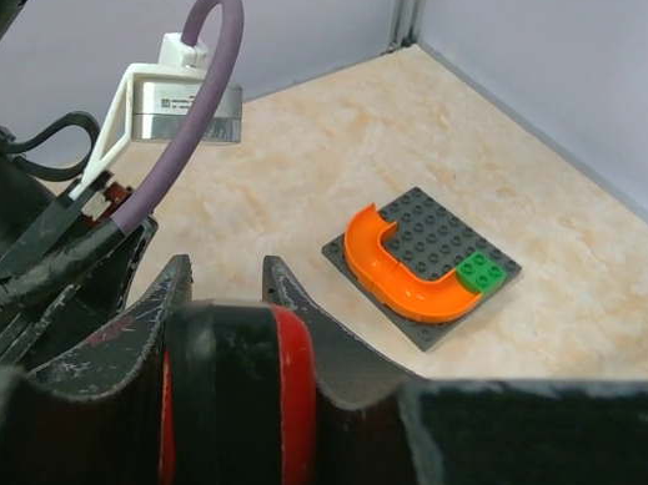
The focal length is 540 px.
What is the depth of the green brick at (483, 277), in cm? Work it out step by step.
Physical size ≈ 3.4 cm
Opposite edges: (465, 259), (495, 289)
Apparent size = √((495 − 465)² + (289 − 259)²) = 42 px
Distance from the camera = focal length × physical size ÷ apparent size = 540 × 3.4 ÷ 42 = 43.7 cm
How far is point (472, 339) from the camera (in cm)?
44.9
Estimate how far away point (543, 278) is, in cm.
48.5
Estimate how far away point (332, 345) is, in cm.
8.8
